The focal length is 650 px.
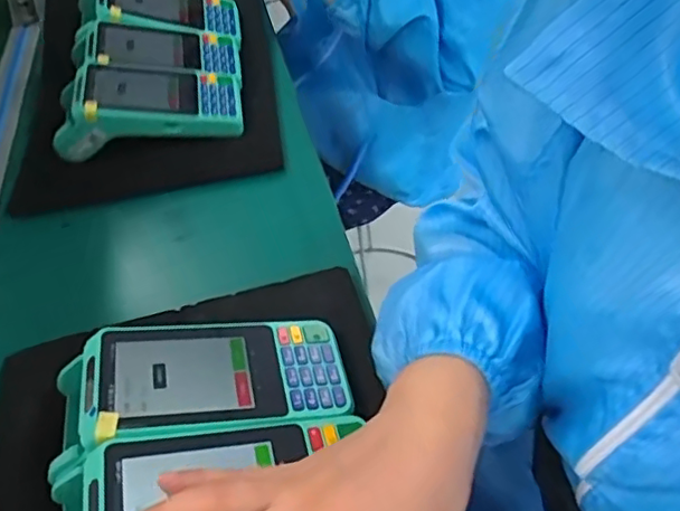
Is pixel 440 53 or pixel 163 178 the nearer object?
pixel 163 178

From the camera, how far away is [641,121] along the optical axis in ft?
0.715

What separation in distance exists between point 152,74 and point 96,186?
123 mm

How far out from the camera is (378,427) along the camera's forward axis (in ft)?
0.979

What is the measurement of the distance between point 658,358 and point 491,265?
0.119m

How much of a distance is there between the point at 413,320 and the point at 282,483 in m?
0.117

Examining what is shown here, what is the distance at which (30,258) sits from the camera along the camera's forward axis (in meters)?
0.529

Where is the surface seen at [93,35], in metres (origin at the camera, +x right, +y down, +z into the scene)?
(-0.245, -0.218, 0.642)

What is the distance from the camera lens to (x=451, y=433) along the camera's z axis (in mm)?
289

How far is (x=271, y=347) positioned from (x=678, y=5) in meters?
0.272

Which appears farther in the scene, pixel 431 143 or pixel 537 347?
pixel 431 143

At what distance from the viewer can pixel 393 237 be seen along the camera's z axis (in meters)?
1.451

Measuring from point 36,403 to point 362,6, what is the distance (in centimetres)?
56.5

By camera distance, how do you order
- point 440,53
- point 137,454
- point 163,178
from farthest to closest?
point 440,53, point 163,178, point 137,454

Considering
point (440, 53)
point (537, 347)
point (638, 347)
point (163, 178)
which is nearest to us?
point (638, 347)

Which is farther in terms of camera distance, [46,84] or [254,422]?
[46,84]

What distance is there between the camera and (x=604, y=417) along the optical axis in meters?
0.275

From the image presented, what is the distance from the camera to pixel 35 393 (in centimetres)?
42.5

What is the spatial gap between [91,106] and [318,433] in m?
0.379

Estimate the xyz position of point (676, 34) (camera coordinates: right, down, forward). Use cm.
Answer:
(11.1, -7.3, 21.8)

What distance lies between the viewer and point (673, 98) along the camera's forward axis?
219mm

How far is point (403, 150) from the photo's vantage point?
910 millimetres

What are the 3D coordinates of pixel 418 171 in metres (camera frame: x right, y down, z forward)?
(0.115, -0.123, 0.953)
